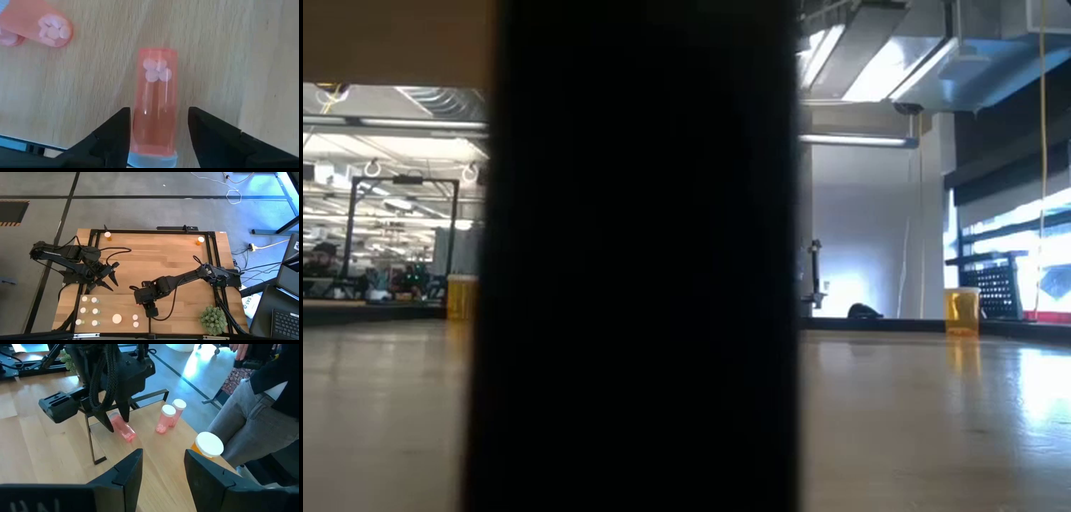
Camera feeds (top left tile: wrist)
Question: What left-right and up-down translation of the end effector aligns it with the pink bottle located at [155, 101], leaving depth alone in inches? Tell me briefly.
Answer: Roughly 0.1 inches left and 0.3 inches up.

